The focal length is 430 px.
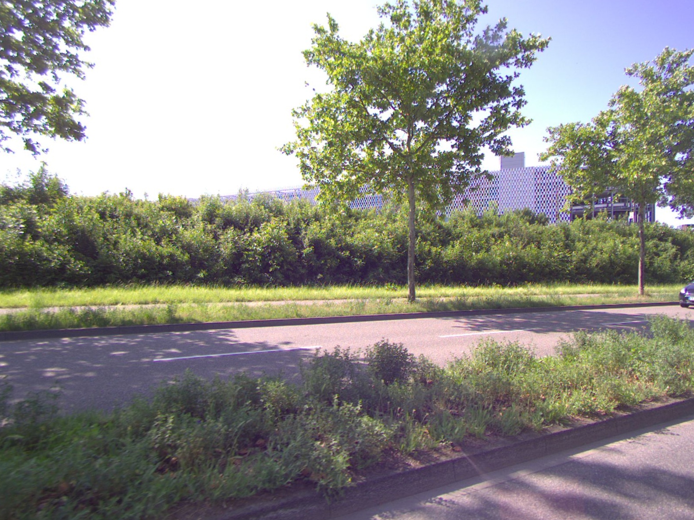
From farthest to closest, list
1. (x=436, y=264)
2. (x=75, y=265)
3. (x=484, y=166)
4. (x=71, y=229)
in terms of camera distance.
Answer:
(x=436, y=264) > (x=71, y=229) > (x=75, y=265) > (x=484, y=166)

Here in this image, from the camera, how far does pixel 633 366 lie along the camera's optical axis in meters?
5.42

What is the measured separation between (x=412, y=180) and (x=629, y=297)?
11.8 meters

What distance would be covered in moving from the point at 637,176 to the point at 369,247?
14528 millimetres

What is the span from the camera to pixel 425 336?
918 cm

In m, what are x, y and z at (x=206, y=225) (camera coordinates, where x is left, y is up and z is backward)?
(8.55, 2.02, -25.91)

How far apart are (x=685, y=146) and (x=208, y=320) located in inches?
912

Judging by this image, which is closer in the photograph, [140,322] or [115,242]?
[140,322]

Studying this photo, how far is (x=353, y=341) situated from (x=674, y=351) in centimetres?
482

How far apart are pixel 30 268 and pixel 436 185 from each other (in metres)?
18.1

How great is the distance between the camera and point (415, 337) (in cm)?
893

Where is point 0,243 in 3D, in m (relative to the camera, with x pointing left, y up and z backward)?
(15.08, 0.68, -17.96)

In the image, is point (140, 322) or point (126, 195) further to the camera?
point (126, 195)

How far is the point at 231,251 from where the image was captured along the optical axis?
23818 mm

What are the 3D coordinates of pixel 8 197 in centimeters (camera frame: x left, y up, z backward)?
(1822, 324, -2230)

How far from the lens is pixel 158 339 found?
801 cm

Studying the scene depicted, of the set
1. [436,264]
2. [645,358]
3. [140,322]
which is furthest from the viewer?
[436,264]

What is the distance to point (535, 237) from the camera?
41.4 metres

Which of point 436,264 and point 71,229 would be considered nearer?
point 71,229

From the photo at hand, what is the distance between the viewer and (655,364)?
509cm

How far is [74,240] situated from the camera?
66.8 ft

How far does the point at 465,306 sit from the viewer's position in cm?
1424

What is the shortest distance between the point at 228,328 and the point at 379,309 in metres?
4.81
